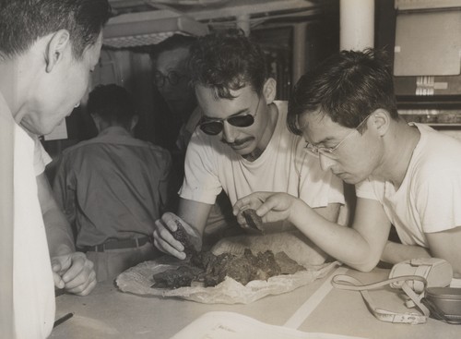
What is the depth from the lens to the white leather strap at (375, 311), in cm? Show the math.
Edge pixels: (331, 283), (426, 284)
Physical size parallel to the image plane ~ 23.5 cm
Size in pixels = sqrt((426 - 331)**2 + (284 - 283)**2) = 95 px
Focal length ~ 460 px
Depth = focal length * physical size / size in pixels = 460 * 23.5 / 95 = 113.8 cm
